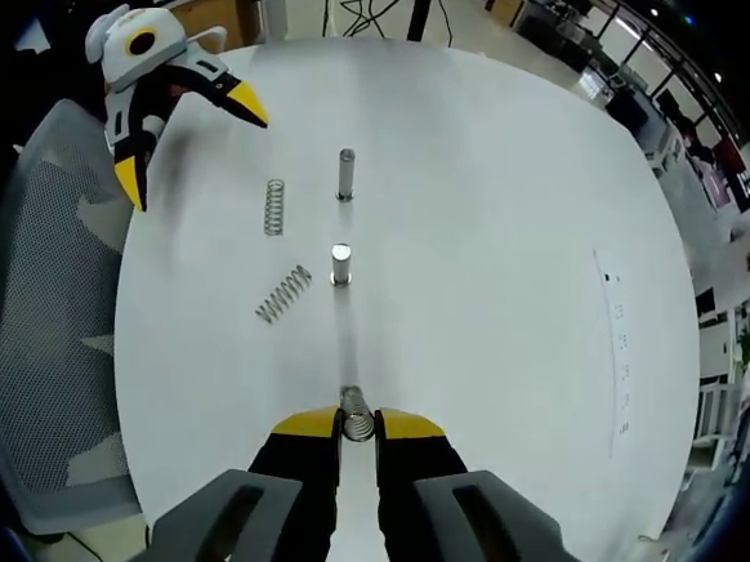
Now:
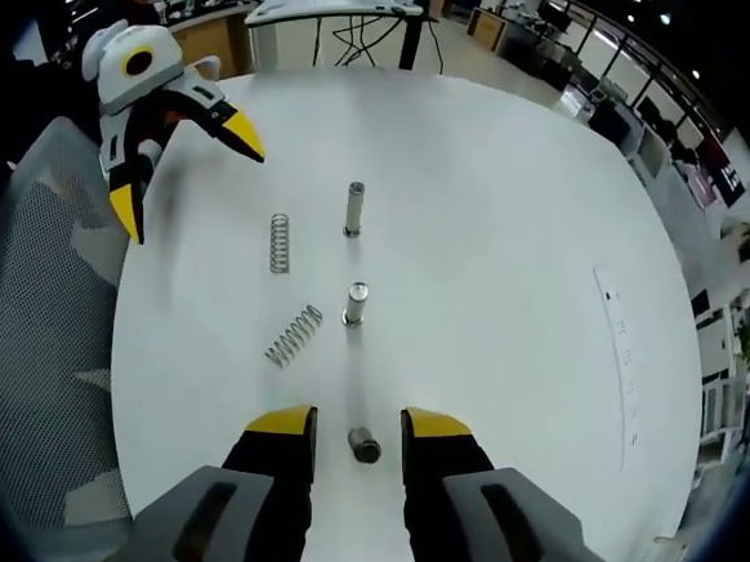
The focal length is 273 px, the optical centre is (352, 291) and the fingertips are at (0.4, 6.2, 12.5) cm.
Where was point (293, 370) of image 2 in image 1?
[281, 327]
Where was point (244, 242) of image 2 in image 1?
[242, 208]
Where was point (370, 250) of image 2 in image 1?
[361, 215]
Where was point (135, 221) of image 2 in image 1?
[139, 190]
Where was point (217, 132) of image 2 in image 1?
[221, 101]
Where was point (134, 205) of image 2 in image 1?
[138, 176]
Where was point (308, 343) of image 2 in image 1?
[297, 301]
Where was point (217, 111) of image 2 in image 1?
[221, 82]
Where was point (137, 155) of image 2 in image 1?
[140, 129]
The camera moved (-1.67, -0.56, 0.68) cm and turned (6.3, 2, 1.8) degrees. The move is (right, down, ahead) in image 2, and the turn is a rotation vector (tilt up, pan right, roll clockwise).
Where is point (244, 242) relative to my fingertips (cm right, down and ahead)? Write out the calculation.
In image 1: (242, 208)
Lens distortion: too large to triangulate
Estimated depth: about 23.2 cm
Right of the camera: about -9.8 cm
Down from the camera: about -4.4 cm
Offset = (right, down, depth) - fingertips = (-9.8, -4.4, 23.2) - (0.4, 6.2, 12.5) = (-10.2, -10.6, 10.7) cm
Is that point where the fingertips would close? no
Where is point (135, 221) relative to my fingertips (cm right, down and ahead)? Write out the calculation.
In image 1: (139, 190)
Lens distortion: too large to triangulate
Estimated depth: about 14.9 cm
Right of the camera: about -15.9 cm
Down from the camera: about -5.1 cm
Offset = (right, down, depth) - fingertips = (-15.9, -5.1, 14.9) - (0.4, 6.2, 12.5) = (-16.3, -11.3, 2.4) cm
Is that point where the fingertips would close? no
